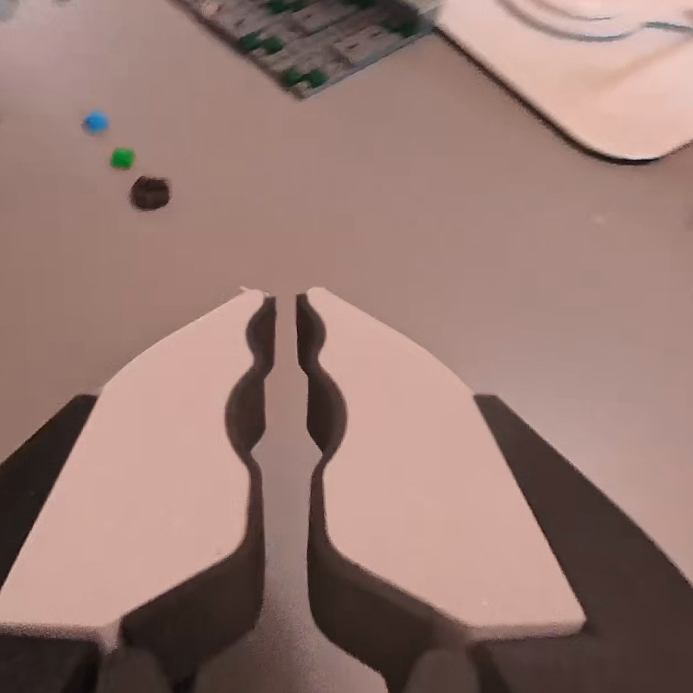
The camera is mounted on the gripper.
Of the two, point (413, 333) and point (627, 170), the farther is point (627, 170).
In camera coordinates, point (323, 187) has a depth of 26.1 cm.
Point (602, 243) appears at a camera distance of 26.5 cm.
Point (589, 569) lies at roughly 7.3 cm from the camera.
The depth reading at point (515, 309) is 24.1 cm.
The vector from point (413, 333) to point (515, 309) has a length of 4.2 cm.
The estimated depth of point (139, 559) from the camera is 6.9 cm.
